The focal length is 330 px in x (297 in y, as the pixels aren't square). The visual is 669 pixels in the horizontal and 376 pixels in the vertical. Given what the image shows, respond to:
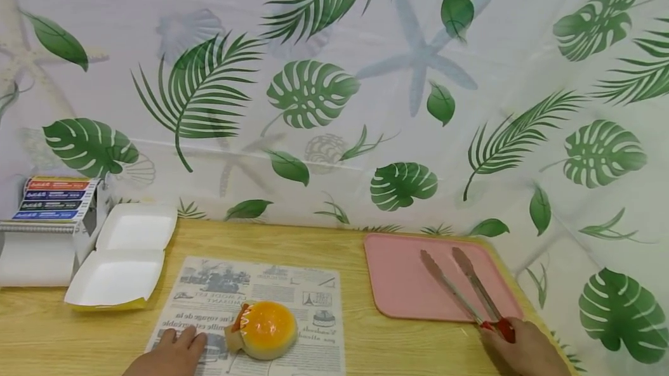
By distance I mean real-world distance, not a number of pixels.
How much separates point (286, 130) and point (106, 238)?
0.398 m

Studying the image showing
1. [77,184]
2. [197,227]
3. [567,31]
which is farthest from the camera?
[197,227]

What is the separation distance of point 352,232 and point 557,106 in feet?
1.642

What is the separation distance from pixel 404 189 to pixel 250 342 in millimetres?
416

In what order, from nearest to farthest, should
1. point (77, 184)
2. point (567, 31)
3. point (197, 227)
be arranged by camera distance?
1. point (567, 31)
2. point (77, 184)
3. point (197, 227)

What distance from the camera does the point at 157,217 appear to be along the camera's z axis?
0.660 meters

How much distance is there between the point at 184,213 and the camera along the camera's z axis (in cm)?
69.4

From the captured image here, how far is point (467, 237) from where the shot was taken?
864 millimetres

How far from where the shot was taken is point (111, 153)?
584mm

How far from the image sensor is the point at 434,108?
0.573 metres

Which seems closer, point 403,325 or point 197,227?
point 403,325

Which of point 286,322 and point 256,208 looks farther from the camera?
point 256,208

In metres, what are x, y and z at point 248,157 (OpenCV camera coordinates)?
(-0.163, -0.064, 0.615)

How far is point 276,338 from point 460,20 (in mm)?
596

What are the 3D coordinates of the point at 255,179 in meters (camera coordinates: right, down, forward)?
(-0.157, -0.019, 0.650)

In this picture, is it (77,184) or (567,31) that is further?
(77,184)

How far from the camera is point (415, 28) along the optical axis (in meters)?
0.480

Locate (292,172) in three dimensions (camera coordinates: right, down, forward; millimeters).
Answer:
(-84, -33, 644)

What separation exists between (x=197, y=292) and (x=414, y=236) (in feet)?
1.634

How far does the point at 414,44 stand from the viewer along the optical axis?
496 millimetres

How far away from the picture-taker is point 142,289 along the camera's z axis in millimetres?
517

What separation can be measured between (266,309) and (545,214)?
58.7 centimetres

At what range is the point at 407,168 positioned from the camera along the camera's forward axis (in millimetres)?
658
